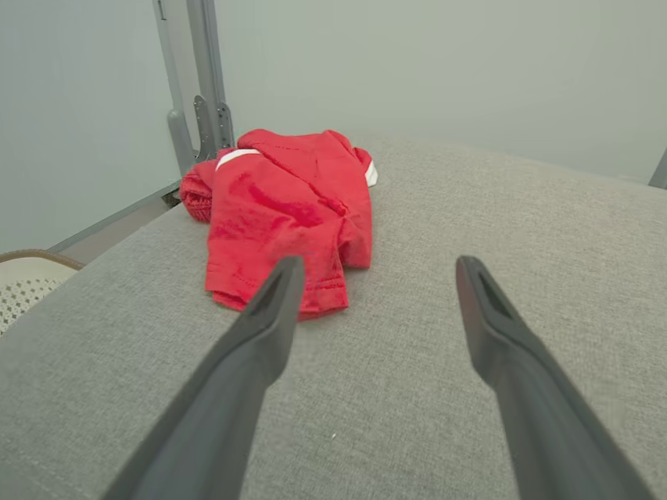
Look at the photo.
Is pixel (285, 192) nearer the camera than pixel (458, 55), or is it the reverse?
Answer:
pixel (285, 192)
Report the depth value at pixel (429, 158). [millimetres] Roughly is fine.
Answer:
431mm
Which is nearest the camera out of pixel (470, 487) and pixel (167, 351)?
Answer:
pixel (470, 487)
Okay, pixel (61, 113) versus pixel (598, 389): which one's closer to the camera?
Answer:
pixel (598, 389)
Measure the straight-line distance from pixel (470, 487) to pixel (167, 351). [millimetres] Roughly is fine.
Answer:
175mm
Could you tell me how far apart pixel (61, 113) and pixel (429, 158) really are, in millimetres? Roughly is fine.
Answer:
628mm
